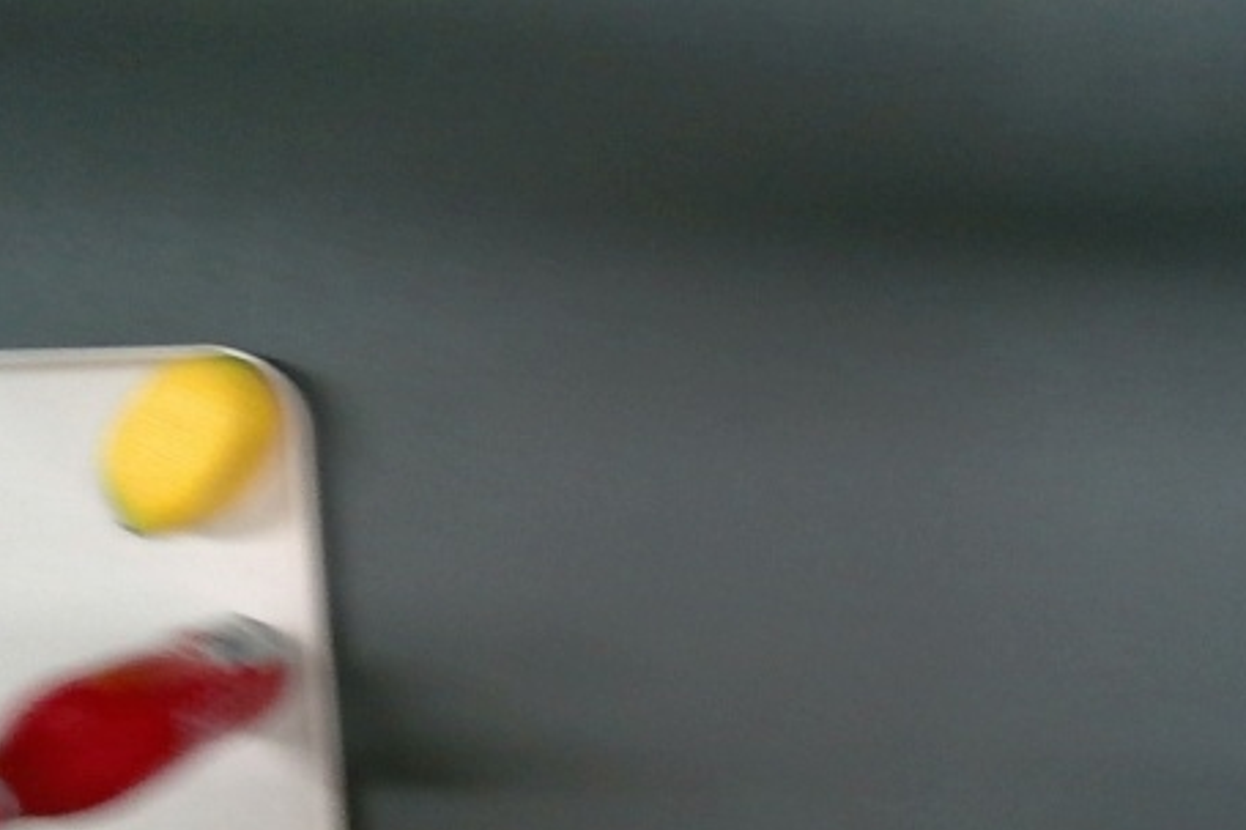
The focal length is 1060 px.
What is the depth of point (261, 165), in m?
0.449
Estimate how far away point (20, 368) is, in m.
0.456
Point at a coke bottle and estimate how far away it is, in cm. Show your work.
Pixel: (91, 738)
Edges: (50, 689), (107, 801)
Apparent size = sqrt((107 - 50)**2 + (801 - 689)**2) = 126 px
Actual size ~ 4.4 cm
Depth = focal length * actual size / apparent size = 1060 * 4.4 / 126 = 37.0 cm
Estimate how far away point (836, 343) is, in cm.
46.1
